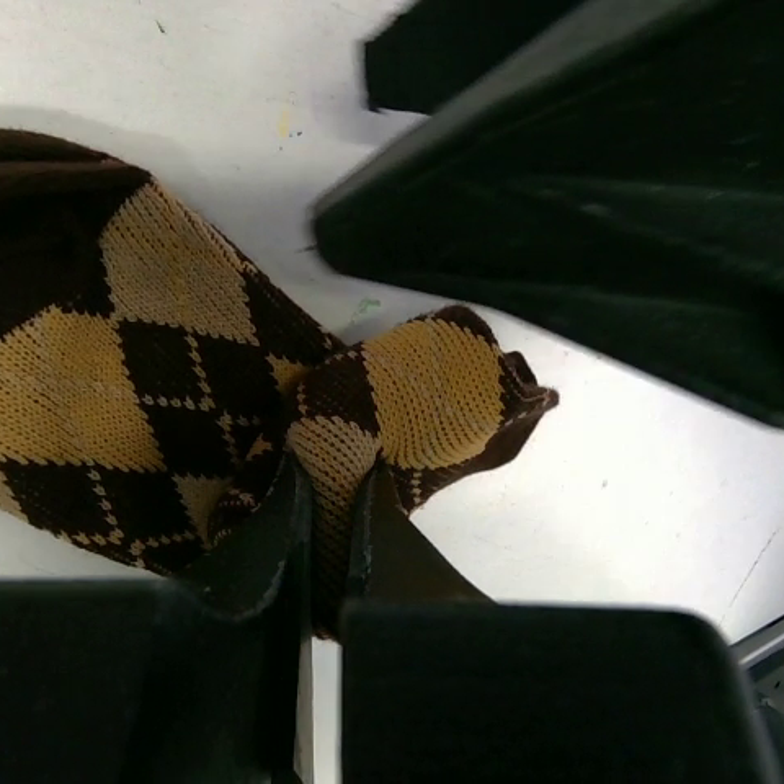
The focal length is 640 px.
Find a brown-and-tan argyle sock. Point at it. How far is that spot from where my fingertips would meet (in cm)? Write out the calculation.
Where the fingertips would meet: pixel (346, 472), depth ≈ 14.9 cm
Brown-and-tan argyle sock: pixel (74, 360), depth ≈ 12.8 cm
Ahead = object depth − fingertip depth = 12.8 − 14.9 = -2.1 cm
Right of the fingertips ≈ -5.4 cm
Down from the fingertips ≈ -2.5 cm
Total distance = √(ahead² + right² + down²) = √((-2.1)² + (-5.4)² + (-2.5)²) = 6.3 cm
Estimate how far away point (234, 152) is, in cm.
14.6
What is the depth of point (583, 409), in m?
0.242
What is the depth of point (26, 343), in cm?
12.4
